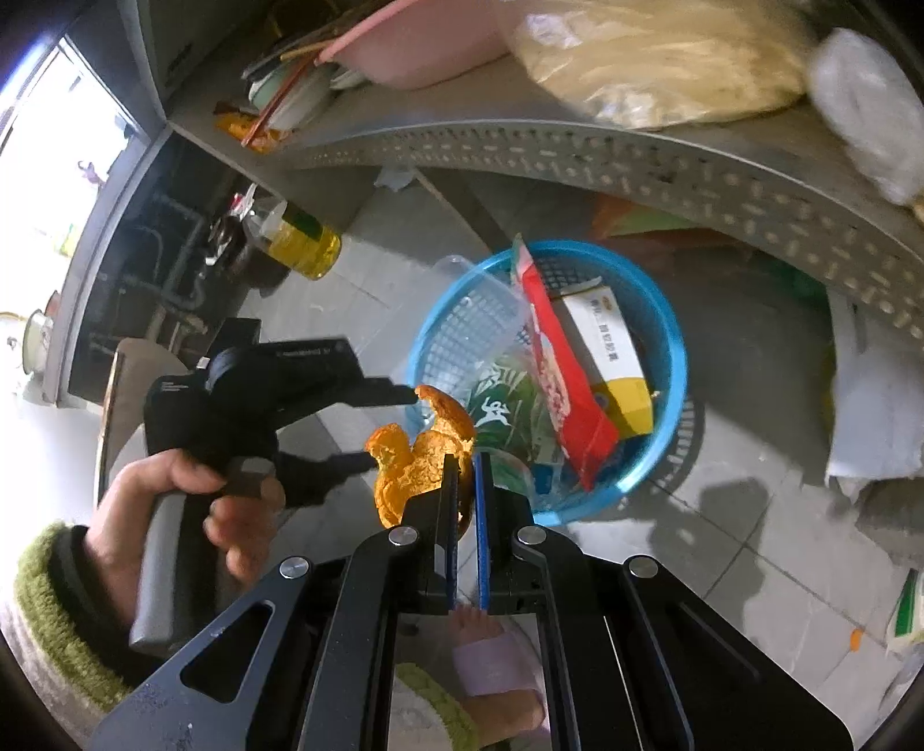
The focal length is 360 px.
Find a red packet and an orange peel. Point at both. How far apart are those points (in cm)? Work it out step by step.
Red packet: pixel (563, 376), depth ≈ 24.4 cm
Orange peel: pixel (410, 457), depth ≈ 12.4 cm
Difference in the image plane ≈ 9.2 cm
Depth difference = 24.4 − 12.4 = 12.0 cm
Total distance = √(difference in the image plane² + depth difference²) = √(9.2² + 12.0²) = 15.1 cm
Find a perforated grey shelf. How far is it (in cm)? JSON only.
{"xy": [578, 156], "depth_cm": 16.6}
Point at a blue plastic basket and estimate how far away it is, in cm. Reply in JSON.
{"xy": [673, 370], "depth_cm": 22.7}
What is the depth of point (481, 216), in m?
0.466
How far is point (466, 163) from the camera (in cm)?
24.5
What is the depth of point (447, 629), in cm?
42.7
